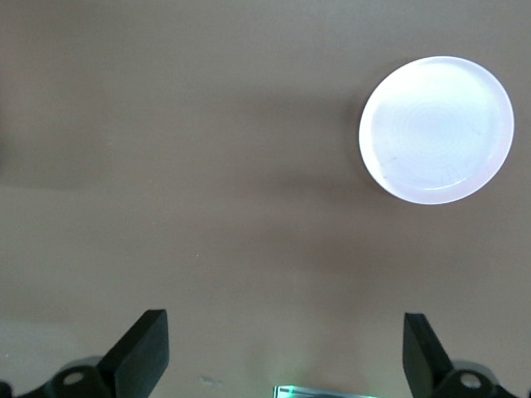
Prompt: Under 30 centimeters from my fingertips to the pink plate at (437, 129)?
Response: No

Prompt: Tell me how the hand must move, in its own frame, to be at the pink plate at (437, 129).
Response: Right 16.5 centimeters, up 7.8 centimeters and forward 34.5 centimeters

